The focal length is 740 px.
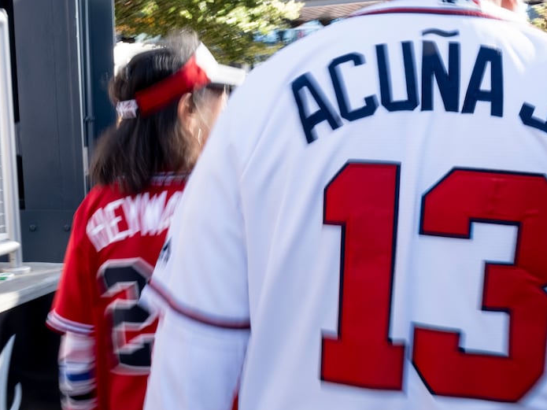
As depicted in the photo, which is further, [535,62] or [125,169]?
[125,169]

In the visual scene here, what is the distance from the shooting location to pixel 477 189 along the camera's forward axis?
100cm

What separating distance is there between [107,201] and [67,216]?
2.83 meters

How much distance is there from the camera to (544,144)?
102 cm

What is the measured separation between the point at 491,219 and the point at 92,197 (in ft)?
4.81

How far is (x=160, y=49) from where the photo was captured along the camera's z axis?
222 cm

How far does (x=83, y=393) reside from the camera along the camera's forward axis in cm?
218

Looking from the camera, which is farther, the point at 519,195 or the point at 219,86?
the point at 219,86

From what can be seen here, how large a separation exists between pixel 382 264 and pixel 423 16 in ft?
1.25

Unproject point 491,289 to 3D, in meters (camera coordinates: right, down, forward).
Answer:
(0.30, 0.12, 1.01)

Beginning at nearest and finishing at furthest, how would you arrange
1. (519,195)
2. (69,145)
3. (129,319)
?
(519,195), (129,319), (69,145)

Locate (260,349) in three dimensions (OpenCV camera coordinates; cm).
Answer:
(-2, 22, 110)

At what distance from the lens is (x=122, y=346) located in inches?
81.6

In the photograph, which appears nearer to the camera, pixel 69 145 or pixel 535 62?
pixel 535 62

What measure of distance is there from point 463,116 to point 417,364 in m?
0.35

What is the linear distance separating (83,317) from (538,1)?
2218 centimetres

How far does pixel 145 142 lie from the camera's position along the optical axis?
2.12 m

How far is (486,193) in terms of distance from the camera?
1002mm

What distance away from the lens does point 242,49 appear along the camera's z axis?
13.4 m

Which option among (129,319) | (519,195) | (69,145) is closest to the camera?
(519,195)

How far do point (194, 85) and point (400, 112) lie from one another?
124 centimetres

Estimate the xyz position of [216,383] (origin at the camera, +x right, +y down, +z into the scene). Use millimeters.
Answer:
(-90, 280, 1143)

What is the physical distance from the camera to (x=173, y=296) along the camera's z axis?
1154 mm
